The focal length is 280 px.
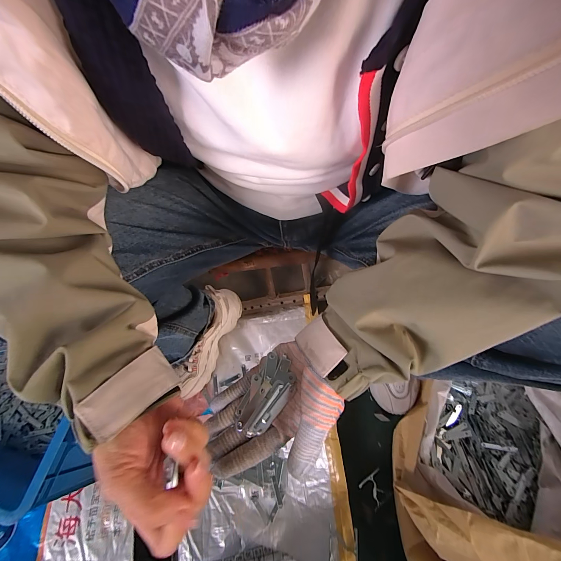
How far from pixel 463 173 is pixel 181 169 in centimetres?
32.6

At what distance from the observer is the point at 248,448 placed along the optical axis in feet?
0.808

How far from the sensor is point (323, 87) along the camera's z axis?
159 mm

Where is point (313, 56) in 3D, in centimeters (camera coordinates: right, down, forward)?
(1.7, -11.7, 14.4)

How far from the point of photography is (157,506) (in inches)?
6.40

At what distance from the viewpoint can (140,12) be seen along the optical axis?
98 mm

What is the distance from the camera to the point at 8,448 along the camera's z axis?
559mm

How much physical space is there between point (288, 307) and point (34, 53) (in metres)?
0.595

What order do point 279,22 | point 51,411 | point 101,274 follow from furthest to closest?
1. point 51,411
2. point 101,274
3. point 279,22

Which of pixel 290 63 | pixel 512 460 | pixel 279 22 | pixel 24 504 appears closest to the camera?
pixel 279 22

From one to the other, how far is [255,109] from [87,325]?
0.188 m

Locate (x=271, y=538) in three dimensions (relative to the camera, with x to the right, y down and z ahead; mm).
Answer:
(-16, 482, 517)

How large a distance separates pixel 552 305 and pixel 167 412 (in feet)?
0.938

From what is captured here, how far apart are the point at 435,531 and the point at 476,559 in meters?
0.052

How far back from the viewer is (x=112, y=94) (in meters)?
0.162

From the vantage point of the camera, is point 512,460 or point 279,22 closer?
point 279,22

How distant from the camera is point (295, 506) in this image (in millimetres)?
530

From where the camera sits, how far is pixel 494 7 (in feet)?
0.345

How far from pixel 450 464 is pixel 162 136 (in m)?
0.674

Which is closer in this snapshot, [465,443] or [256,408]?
[256,408]

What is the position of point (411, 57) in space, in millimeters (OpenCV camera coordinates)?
(67, -113, 140)

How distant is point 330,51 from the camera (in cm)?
14.1

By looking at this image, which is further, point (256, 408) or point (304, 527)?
point (304, 527)
